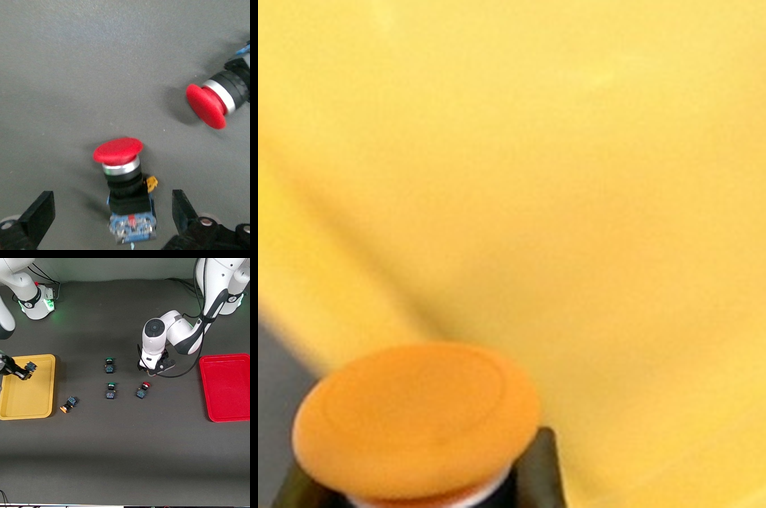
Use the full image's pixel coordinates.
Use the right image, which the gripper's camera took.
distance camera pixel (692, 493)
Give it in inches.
Pixel (692, 493) is at a depth of 13.4 in.

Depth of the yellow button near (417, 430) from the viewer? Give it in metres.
Looking through the camera, the yellow button near (417, 430) is about 0.130 m away.

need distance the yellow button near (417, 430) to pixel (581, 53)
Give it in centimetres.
Measured point to point, the yellow button near (417, 430) and pixel (581, 53) are 18.3 cm apart.

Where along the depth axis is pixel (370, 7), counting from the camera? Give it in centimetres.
From the lens, pixel (370, 7) is about 27.6 cm away.

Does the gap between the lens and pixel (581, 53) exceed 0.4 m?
no

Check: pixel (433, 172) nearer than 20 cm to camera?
no

